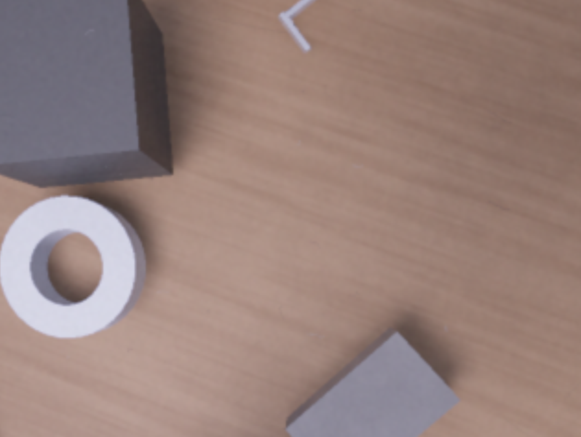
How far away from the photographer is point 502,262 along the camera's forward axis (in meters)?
0.28

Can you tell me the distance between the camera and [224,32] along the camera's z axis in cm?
29.1

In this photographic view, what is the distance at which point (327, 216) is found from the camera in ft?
0.93

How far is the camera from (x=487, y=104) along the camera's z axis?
0.29m

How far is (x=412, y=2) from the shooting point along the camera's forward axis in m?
0.29

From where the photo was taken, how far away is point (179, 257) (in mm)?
284

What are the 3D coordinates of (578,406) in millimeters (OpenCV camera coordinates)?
(116, 77, 275)

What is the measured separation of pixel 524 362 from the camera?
0.28 meters

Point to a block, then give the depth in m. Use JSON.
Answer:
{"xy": [369, 412], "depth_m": 0.255}

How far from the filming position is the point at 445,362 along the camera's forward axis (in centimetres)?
27.8
